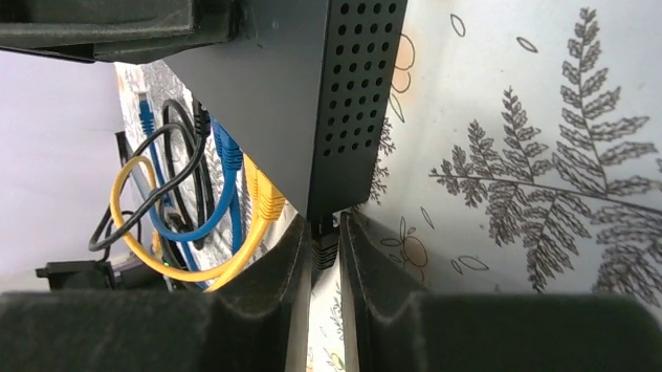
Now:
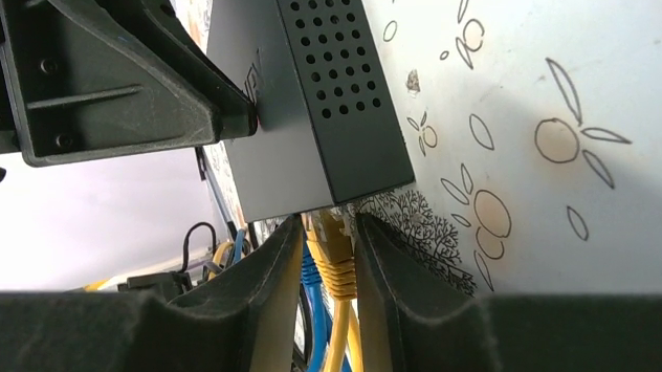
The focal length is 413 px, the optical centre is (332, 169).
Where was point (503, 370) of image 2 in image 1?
on the gripper
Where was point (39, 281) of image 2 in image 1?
out of view
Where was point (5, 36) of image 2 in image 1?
out of view
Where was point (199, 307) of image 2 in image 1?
on the gripper
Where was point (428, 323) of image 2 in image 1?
on the gripper
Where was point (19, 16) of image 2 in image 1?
out of view
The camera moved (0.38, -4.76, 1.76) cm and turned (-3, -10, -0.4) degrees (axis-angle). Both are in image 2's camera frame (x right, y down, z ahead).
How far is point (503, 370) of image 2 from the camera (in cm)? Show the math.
Same point in image 1: it moves with the camera, so can't triangulate
Depth ≈ 3.1 cm
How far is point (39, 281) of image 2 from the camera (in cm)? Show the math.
Same point in image 1: out of view, so can't triangulate
Depth ≈ 69.8 cm
